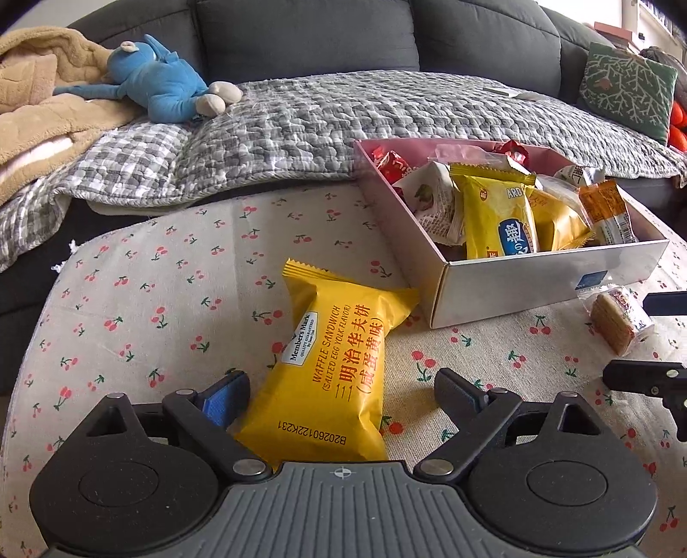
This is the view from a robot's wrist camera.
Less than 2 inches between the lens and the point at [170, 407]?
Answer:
no
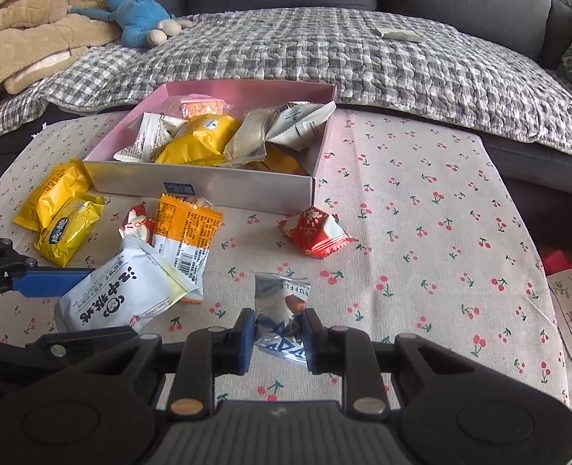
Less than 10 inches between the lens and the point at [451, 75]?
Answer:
no
